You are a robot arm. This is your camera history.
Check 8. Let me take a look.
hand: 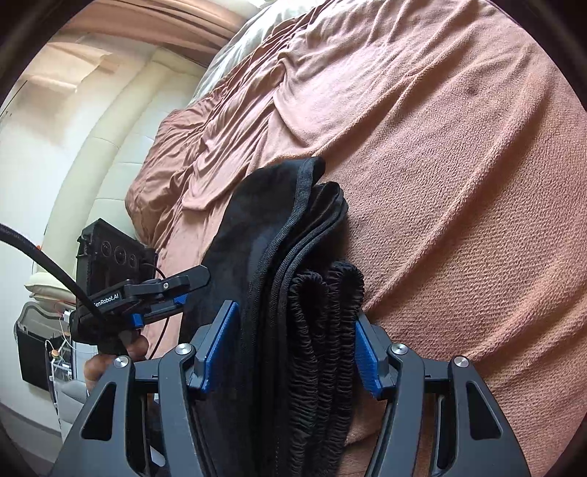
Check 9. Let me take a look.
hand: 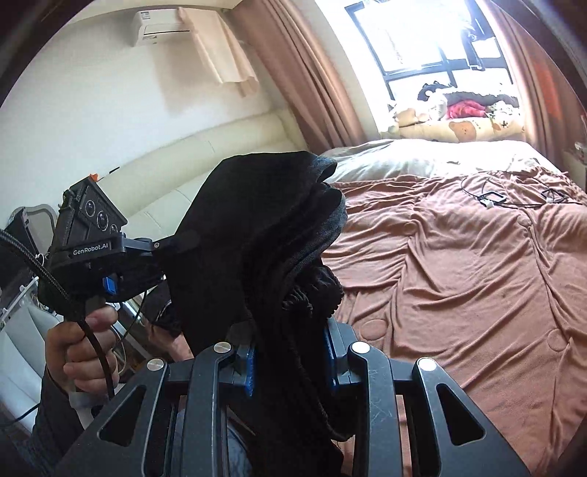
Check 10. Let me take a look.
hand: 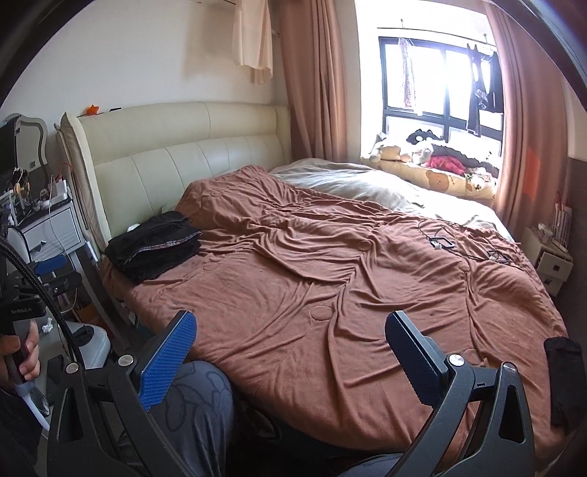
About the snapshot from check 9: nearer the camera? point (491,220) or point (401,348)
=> point (401,348)
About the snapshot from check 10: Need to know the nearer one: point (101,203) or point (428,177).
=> point (101,203)
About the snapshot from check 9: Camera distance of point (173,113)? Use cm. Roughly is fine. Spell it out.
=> one hundred four centimetres
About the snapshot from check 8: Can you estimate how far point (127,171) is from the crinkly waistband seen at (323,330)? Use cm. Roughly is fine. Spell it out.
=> one hundred fifteen centimetres
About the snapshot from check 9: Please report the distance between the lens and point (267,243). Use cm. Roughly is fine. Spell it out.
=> ten centimetres
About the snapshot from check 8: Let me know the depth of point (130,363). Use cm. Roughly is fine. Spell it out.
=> six centimetres
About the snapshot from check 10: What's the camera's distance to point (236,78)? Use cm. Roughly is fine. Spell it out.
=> one hundred thirty-five centimetres
